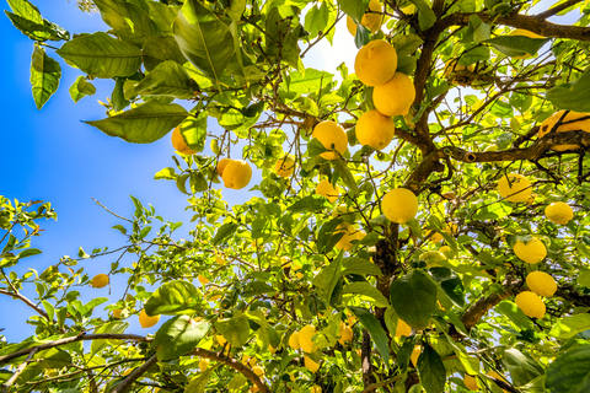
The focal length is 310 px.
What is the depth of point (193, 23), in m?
0.283
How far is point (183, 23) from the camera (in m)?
0.279
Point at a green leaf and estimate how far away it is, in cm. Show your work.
Pixel: (143, 122)
Edges: (84, 122), (187, 114)
Size in the image = √((187 - 84)² + (122 - 114)²) = 103 px
Real size ≈ 11.0 cm
Depth = focal length · real size / size in the image = 310 · 11.0 / 103 = 33.1 cm
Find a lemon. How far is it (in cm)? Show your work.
Pixel: (375, 63)
Edges: (364, 84), (387, 42)
Size in the image = √((387 - 364)² + (84 - 42)²) = 48 px
Real size ≈ 6.6 cm
Depth = focal length · real size / size in the image = 310 · 6.6 / 48 = 42.6 cm
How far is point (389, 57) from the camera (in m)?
0.432
